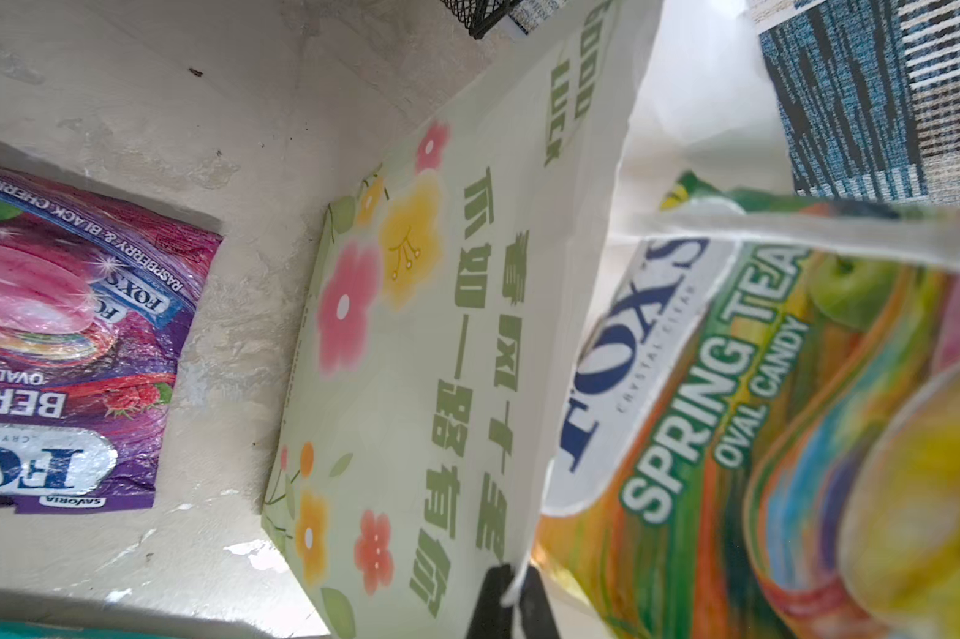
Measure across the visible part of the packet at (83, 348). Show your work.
Physical span ≈ 15.1 cm
Edge pixels: (83, 191), (83, 510)
Span in the image = 510 - 191 = 319 px
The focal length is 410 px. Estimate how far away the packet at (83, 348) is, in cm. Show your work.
Distance from the camera = focal length · physical span / span in the image = 410 · 15.1 / 319 = 19.4 cm
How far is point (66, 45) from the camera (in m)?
0.209
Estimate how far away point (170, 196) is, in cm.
23.8
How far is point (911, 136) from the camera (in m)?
0.448
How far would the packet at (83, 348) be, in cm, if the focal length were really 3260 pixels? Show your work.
Distance from the camera = focal length · physical span / span in the image = 3260 · 15.1 / 319 = 154.3 cm
